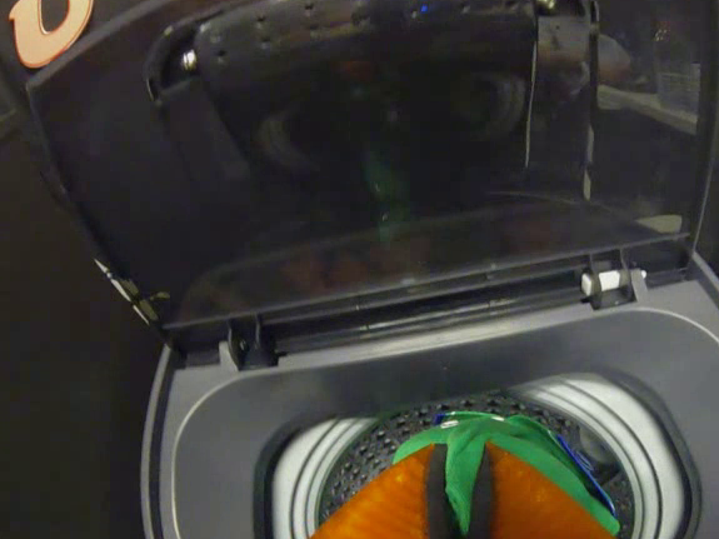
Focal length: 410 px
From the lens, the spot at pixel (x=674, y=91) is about 5.7 inches away.
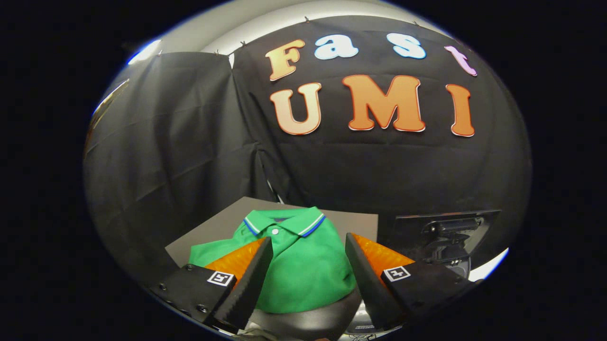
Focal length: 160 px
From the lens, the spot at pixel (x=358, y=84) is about 23.5 inches away.
